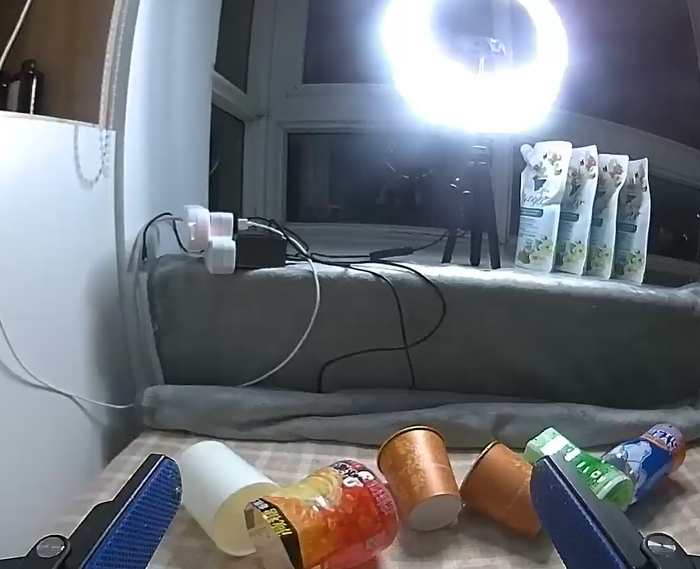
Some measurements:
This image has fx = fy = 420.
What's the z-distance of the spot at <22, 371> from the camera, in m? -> Approximately 0.317 m.
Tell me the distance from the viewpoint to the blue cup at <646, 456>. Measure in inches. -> 12.3 in or so.
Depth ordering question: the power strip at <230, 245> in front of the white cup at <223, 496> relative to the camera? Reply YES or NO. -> NO
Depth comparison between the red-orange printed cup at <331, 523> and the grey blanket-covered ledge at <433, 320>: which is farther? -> The grey blanket-covered ledge is further away.
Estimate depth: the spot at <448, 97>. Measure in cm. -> Close to 52.7 cm.
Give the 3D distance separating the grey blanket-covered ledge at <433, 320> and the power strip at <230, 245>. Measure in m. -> Looks like 0.253 m.
